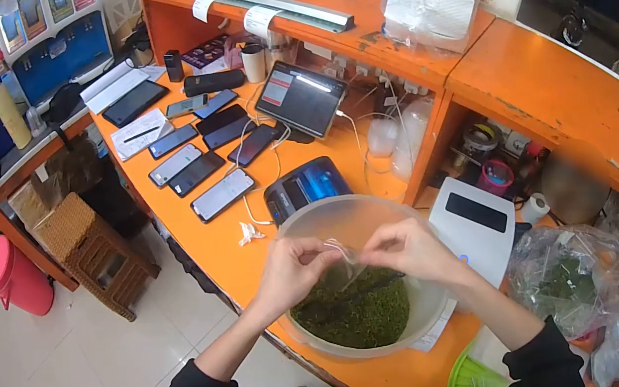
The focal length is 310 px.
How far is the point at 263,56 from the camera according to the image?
41.21 inches

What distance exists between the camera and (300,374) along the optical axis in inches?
46.61

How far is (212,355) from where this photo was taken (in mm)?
316

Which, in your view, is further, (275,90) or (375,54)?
(275,90)

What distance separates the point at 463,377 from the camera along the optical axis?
0.429 meters

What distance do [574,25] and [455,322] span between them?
17.740 ft

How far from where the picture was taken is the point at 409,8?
0.388 meters

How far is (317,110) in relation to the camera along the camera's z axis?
0.805 meters

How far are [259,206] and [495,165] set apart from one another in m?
0.606

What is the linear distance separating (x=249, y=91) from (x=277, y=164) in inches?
15.72

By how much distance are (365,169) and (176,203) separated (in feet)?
1.681

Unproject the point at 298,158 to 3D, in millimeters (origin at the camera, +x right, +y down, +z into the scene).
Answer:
(-31, -95, 838)

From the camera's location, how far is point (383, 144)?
0.817 metres

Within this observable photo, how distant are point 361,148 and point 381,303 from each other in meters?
0.459

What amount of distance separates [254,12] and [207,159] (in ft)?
1.421

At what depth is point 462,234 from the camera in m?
0.501

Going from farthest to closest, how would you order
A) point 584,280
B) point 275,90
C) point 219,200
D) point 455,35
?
point 275,90 > point 219,200 > point 584,280 > point 455,35

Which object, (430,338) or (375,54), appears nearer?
(375,54)

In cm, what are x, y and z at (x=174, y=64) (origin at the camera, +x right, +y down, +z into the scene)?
(-57.3, -50.7, 109.4)

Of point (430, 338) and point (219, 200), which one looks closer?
point (430, 338)

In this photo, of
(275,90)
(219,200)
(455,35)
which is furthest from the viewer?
(275,90)

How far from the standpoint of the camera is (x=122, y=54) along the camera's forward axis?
4.332 ft

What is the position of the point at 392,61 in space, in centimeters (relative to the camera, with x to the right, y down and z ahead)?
(13.0, -21.0, 44.4)
